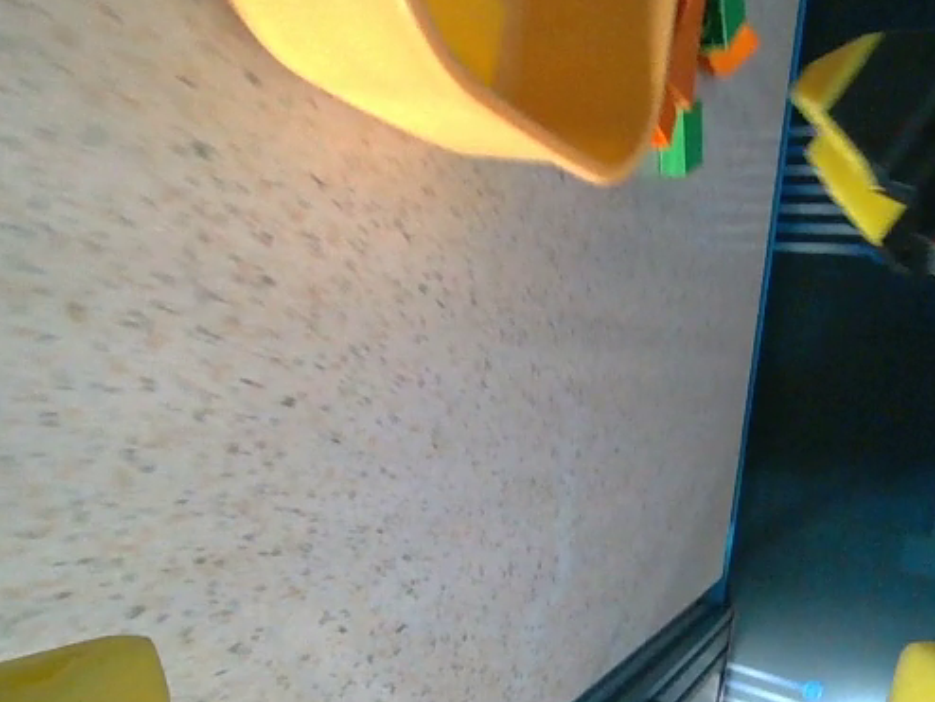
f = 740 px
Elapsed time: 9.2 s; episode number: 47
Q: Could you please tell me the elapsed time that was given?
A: The elapsed time given was 9.2 s.
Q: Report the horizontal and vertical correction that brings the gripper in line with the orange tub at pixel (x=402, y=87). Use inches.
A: left by 1.2, up by 2.4
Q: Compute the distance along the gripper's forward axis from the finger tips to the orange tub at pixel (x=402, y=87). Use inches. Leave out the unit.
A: 4.9
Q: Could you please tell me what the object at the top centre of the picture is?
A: It is a yellow-orange open container, partly cut off by the top edge.
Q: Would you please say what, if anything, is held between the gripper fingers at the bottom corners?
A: Nothing is visible between the gripper's fingers, which appear wide apart.
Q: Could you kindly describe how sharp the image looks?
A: The image is somewhat blurry, with the speckles on the surface looking streaked as if by motion.
